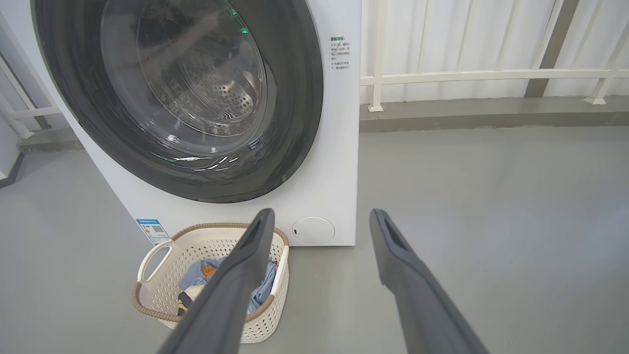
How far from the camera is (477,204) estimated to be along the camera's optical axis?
0.74 meters

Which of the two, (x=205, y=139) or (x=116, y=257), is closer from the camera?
(x=205, y=139)

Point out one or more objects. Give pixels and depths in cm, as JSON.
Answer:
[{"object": "white railing", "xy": [467, 76], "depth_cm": 114.6}]

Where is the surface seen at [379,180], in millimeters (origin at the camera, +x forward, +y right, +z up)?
(896, 242, -15)

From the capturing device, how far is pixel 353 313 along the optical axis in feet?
1.67

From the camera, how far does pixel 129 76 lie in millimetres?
447

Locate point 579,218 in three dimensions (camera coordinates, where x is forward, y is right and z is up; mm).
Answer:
(655, 751, -120)

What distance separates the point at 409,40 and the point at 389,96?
0.982 ft

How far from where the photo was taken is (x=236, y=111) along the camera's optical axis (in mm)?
491

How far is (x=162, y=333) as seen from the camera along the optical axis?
505mm

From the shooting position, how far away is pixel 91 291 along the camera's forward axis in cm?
60.4

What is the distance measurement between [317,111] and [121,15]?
356 mm

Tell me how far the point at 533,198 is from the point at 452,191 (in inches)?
9.14

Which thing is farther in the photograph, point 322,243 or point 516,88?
point 516,88

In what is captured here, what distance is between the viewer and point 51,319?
1.788ft

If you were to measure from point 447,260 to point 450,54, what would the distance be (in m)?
1.02

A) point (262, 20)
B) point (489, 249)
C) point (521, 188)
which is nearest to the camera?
point (262, 20)

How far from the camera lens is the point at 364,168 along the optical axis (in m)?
0.97
